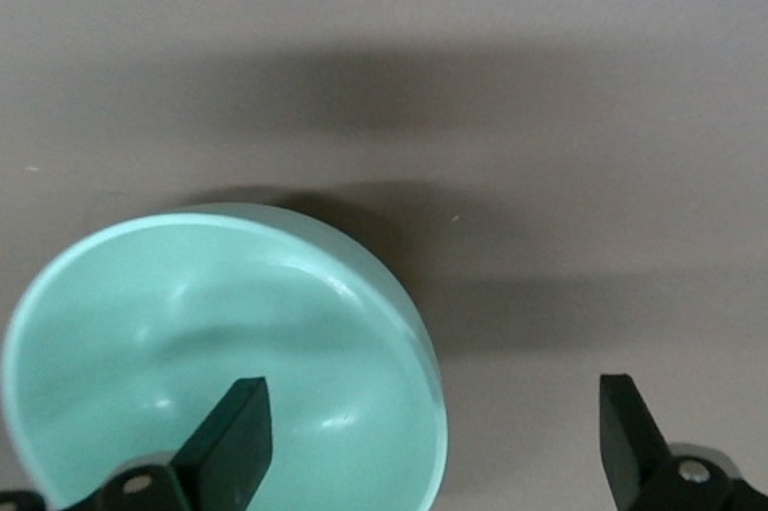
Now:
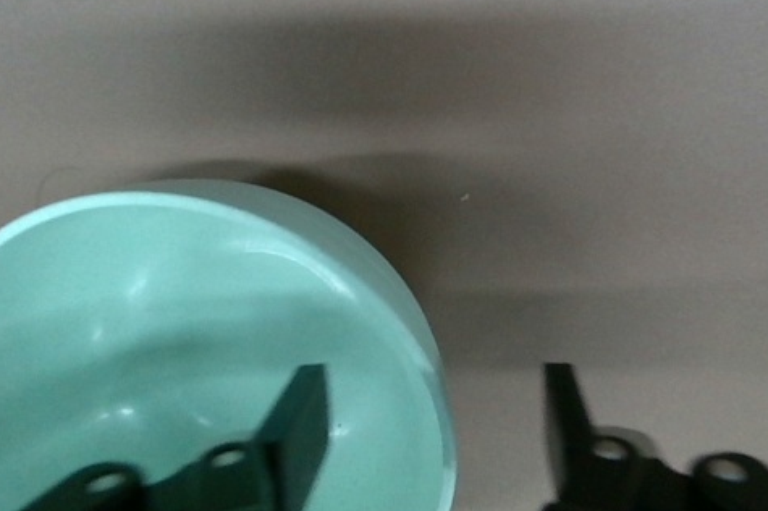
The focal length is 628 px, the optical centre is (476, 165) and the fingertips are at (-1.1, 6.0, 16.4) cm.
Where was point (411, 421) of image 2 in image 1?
[406, 410]
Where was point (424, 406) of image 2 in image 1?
[419, 397]
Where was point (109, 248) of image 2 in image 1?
[152, 260]
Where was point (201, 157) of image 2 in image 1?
[229, 183]
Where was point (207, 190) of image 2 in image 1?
[237, 211]
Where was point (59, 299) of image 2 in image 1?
[112, 306]
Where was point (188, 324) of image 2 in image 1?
[216, 325]
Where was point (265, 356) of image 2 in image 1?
[282, 354]
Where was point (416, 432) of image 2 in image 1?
[410, 421]
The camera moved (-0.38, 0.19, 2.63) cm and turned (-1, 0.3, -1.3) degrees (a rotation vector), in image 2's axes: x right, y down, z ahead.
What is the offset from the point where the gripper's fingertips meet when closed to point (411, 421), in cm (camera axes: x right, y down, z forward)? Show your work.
In image 1: (406, 410)
Lens distortion: small
Without the rotation = (406, 410) rotated by (1, -0.3, 1.3) degrees = (398, 396)
Shift in y = 396 − 421 = -25 px
Pixels from centre = 396 − 165 = 231 px
Depth = (focal length × move down − pixels from centre × move ahead) ÷ shift = (628 × 0.19 − 231 × 2.63) ÷ (-25) = (119.32 − 607.53) ÷ (-25) = -488.21 ÷ (-25) = 19.5 cm
Right of the camera = (x − centre x) × depth ÷ focal length = (411 − 476) × 19.5 ÷ 628 = -2.0 cm
Down from the camera = (y − centre y) × depth ÷ focal length = (421 − 165) × 19.5 ÷ 628 = 7.9 cm
Offset = (right, down, depth) − fingertips = (-2.0, 7.9, 19.5) − (-1.1, 6.0, 16.4) = (-0.9, 1.9, 3.1) cm
Would the fingertips close on that exact spot? no
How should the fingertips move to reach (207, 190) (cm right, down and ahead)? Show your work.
In image 1: (237, 211)
Lens distortion: small
Without the rotation = (237, 211) rotated by (1, -0.3, 1.3) degrees = (233, 195)
Shift in x = 233 − 207 = 26 px
Pixels from centre = 233 − 476 = -243 px
Depth = (focal length × move right − pixels from centre × move ahead) ÷ shift = (628 × (-0.38) − (-243) × 2.63) ÷ 26 = (-238.64 − (-639.09)) ÷ 26 = 400.45 ÷ 26 = 15.4 cm
Right of the camera = (x − centre x) × depth ÷ focal length = (207 − 476) × 15.4 ÷ 628 = -6.6 cm
Down from the camera = (y − centre y) × depth ÷ focal length = (190 − 165) × 15.4 ÷ 628 = 0.6 cm
Offset = (right, down, depth) − fingertips = (-6.6, 0.6, 15.4) − (-1.1, 6.0, 16.4) = (-5.5, -5.4, -1.0) cm
Would the fingertips close on that exact spot? no
